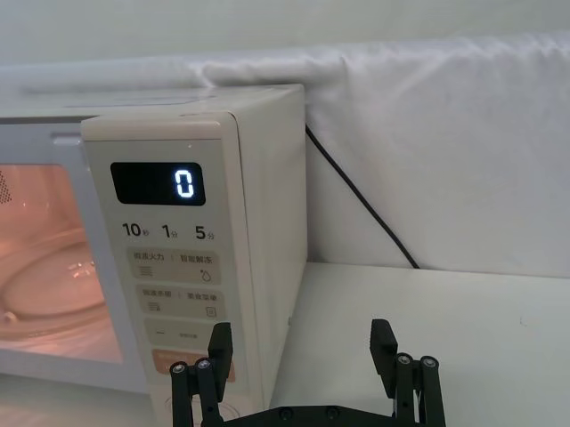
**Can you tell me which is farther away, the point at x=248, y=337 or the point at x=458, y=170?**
the point at x=458, y=170

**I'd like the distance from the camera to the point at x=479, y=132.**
40.3 cm

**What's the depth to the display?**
18.5 cm

